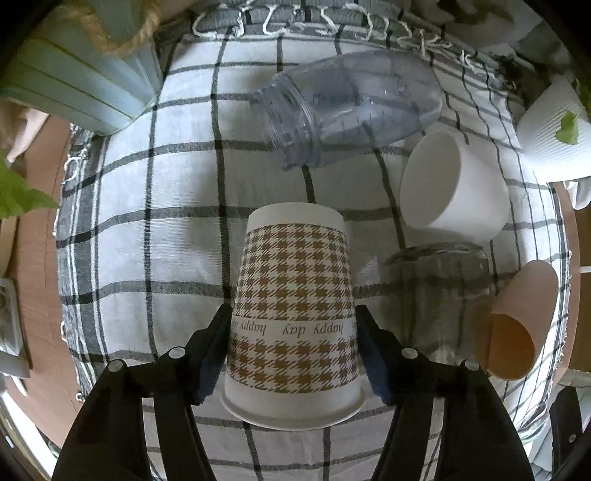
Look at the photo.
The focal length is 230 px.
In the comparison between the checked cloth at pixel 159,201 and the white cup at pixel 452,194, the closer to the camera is the white cup.
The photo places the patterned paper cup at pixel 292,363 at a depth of 7.5cm.
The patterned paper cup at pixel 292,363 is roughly 5.2cm across.
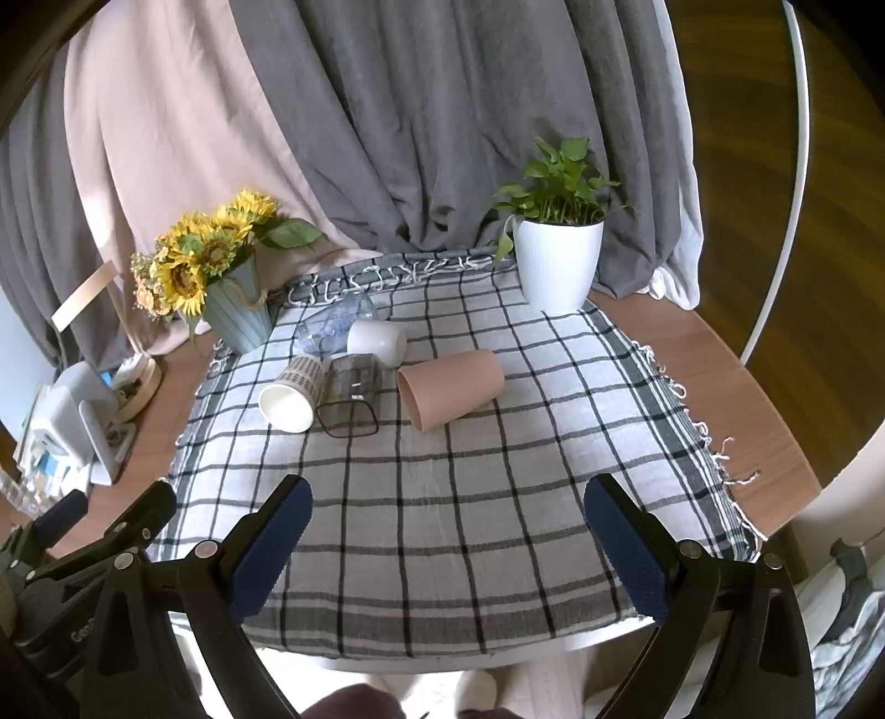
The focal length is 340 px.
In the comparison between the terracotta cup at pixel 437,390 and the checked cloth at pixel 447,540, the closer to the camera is the checked cloth.
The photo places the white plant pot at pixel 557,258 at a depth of 43.9cm.
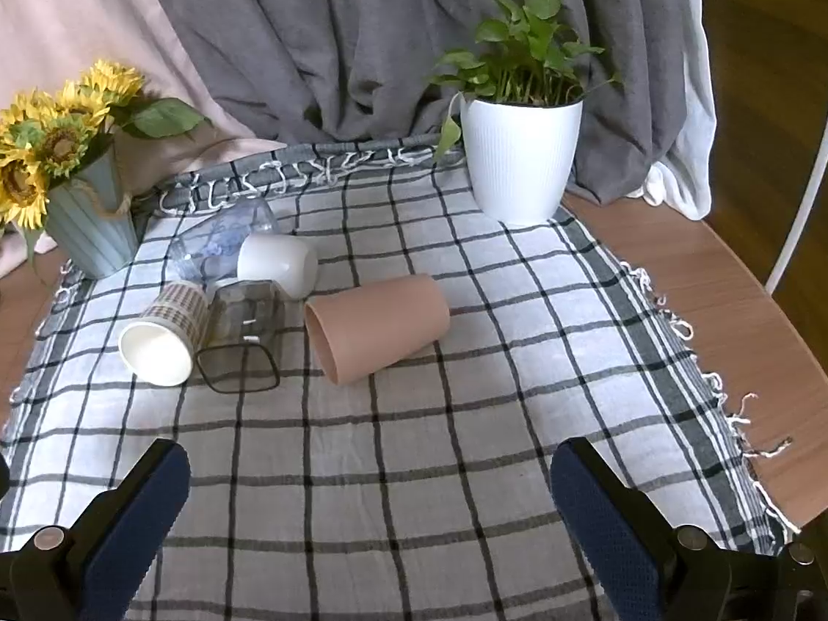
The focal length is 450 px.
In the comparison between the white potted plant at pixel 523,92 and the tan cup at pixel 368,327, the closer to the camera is the tan cup.
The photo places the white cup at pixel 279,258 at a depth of 42.3cm.
